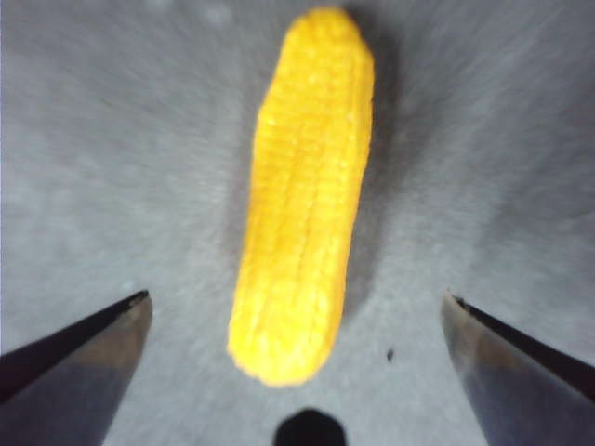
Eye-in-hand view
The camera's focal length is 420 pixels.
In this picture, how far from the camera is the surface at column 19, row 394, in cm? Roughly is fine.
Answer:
7 cm
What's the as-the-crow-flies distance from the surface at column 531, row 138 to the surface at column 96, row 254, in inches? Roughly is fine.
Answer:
8 in
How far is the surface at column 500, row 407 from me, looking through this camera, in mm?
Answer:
103 mm
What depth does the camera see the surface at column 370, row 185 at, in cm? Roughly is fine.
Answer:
17 cm
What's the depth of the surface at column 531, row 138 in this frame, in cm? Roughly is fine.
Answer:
16 cm
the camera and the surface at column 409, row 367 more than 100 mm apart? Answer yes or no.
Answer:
Yes
